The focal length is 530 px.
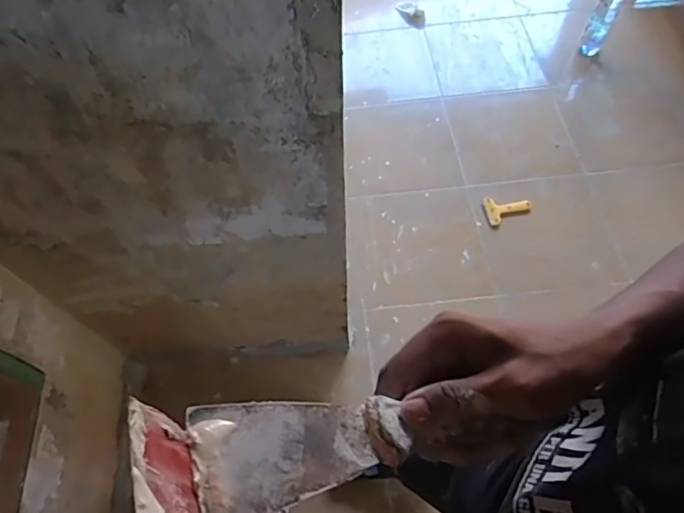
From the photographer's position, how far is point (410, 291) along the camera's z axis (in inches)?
61.75

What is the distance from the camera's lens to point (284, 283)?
3.544ft

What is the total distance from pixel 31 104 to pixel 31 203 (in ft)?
0.703

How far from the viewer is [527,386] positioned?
0.259 m

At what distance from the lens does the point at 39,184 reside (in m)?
0.709

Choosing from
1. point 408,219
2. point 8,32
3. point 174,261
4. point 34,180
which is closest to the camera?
point 8,32

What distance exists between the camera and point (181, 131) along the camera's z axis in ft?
2.118

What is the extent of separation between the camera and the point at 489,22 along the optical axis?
80.94 inches

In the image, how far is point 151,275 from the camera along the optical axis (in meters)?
0.988

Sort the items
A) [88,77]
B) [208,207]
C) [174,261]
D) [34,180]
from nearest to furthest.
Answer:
1. [88,77]
2. [34,180]
3. [208,207]
4. [174,261]

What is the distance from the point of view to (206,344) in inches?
53.86

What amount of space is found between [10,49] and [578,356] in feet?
1.888

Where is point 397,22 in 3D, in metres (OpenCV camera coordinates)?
(0.215, -0.930, 2.051)

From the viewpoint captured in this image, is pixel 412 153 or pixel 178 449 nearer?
pixel 178 449

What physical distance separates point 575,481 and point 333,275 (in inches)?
29.54

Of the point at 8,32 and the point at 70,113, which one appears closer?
the point at 8,32

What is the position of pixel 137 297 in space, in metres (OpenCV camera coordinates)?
(-0.428, 0.083, 1.080)

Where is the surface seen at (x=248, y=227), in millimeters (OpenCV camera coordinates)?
(-158, -50, 867)

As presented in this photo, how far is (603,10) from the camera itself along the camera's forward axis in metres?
1.868

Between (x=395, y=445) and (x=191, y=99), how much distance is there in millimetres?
485

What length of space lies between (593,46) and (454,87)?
0.566 m

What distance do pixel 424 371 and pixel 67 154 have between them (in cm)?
58.6

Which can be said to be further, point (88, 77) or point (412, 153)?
point (412, 153)
